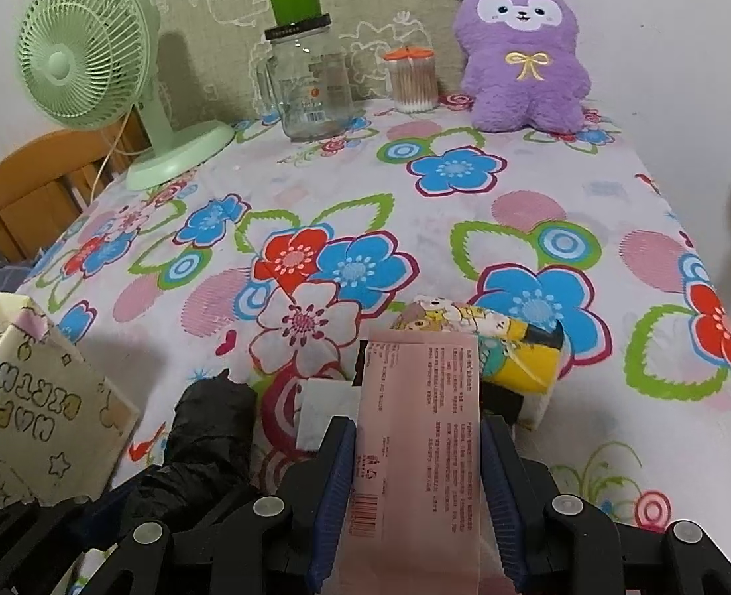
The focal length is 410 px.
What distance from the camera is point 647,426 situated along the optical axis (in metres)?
0.14

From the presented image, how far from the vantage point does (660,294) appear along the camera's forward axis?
0.20 m

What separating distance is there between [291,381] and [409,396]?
96 mm

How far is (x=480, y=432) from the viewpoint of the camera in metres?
0.11

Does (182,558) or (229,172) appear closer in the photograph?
(182,558)

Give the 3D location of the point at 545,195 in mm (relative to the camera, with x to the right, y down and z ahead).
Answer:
(135, -80, 284)

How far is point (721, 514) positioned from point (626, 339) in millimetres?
104

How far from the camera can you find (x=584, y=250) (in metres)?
0.23

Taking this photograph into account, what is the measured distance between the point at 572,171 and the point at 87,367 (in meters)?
0.37

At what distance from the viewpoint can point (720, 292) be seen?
0.59m

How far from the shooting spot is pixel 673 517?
11.2 centimetres

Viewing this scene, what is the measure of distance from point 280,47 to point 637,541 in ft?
1.55

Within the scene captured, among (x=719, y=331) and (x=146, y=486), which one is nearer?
(x=146, y=486)

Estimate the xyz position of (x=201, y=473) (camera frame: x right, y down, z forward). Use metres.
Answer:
(-0.067, 0.067, 0.141)

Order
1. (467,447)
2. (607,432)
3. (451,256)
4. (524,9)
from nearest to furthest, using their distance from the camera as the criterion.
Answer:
(467,447) < (607,432) < (451,256) < (524,9)

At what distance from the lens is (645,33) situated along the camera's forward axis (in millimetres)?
357

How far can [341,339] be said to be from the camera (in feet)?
0.72

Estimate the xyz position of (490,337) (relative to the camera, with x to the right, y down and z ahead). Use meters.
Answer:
(0.049, 0.016, 0.156)

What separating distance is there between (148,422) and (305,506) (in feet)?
0.56

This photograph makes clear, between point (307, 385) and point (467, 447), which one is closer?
point (467, 447)

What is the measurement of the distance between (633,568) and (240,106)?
26.72 inches

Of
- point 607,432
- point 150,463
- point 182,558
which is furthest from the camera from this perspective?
point 150,463

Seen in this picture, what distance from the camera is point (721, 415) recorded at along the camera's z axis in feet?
0.44
